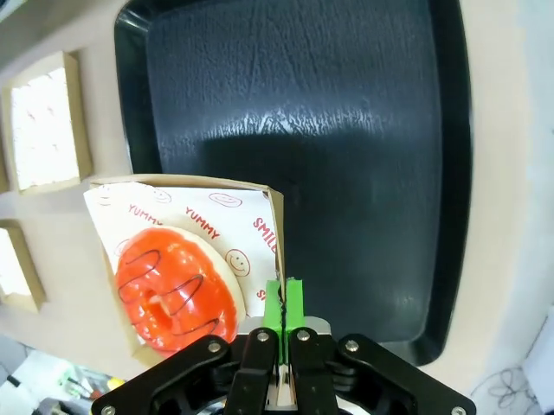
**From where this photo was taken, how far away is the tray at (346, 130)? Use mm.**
About 242 millimeters.

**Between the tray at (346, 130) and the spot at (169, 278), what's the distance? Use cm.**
Around 18 centimeters.

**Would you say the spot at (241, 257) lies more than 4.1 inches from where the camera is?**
yep

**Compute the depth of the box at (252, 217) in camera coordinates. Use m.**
It's 0.14 meters away.

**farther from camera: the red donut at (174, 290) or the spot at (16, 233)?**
It would be the spot at (16, 233).

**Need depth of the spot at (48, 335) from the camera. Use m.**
That's 0.43 meters.

